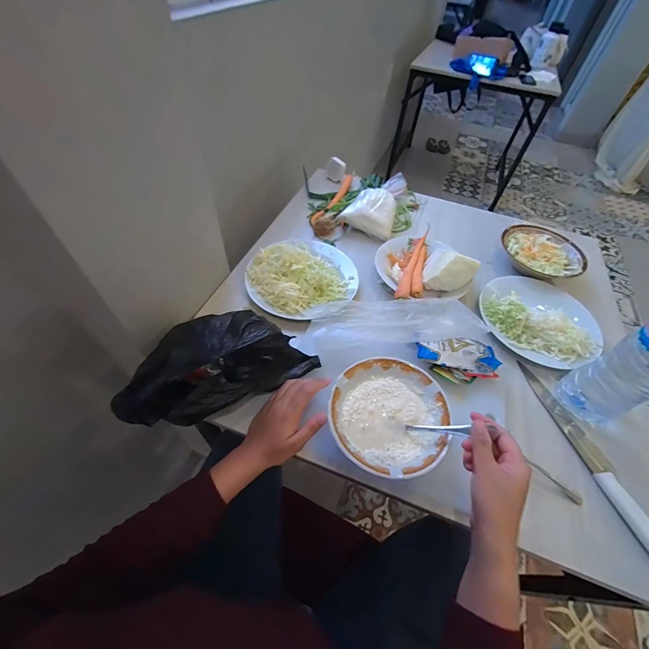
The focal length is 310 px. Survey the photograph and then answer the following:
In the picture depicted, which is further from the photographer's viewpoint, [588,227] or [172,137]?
[588,227]

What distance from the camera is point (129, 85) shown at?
1.308 ft

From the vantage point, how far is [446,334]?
1.730 feet

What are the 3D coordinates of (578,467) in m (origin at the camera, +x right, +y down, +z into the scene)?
(0.374, 0.211, 0.461)

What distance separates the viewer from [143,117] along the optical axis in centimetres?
45.7

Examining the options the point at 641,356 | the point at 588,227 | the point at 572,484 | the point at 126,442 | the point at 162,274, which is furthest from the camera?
the point at 588,227

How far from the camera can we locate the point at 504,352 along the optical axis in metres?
0.572

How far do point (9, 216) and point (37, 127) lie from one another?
111mm

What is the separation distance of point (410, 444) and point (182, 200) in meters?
0.601

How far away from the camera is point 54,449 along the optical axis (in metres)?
0.613

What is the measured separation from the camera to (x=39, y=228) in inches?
16.37

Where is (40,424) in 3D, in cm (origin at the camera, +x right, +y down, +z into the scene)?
(-53.0, 18.7, 58.4)

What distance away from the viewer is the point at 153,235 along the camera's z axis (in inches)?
23.85

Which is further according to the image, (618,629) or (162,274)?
(618,629)

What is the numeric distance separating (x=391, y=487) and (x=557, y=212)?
265.6 cm

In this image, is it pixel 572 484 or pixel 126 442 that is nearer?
pixel 572 484

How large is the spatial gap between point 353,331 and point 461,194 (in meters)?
2.292

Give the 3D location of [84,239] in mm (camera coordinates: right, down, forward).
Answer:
(-385, -137, 503)

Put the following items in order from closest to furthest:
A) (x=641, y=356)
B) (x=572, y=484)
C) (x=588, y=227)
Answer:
1. (x=641, y=356)
2. (x=572, y=484)
3. (x=588, y=227)

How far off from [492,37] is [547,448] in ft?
6.986

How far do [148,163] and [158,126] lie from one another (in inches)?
2.30

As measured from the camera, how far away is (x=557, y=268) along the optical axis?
67.2cm

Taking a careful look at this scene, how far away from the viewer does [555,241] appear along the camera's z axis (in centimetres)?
75.1
